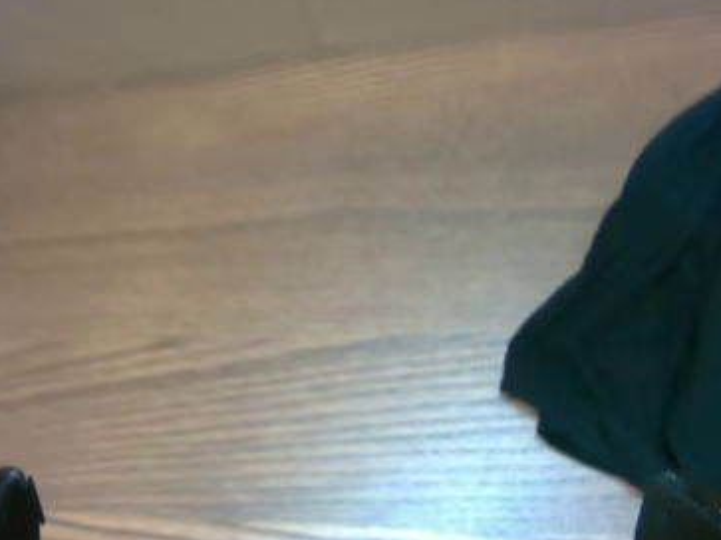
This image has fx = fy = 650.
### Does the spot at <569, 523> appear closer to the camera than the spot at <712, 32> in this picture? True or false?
true

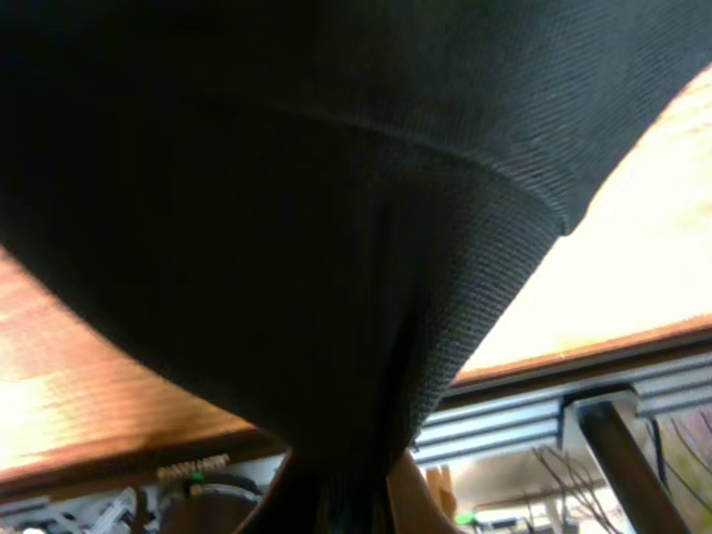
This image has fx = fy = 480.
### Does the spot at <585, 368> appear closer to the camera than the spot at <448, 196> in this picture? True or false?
false

